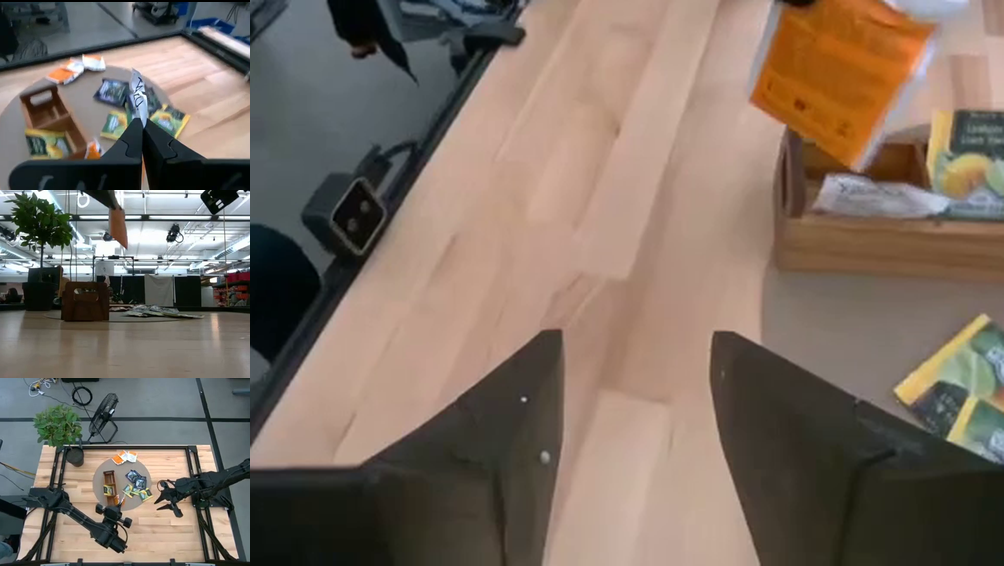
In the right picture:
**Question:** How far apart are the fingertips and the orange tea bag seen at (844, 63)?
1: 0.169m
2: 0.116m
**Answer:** 1: 0.169m

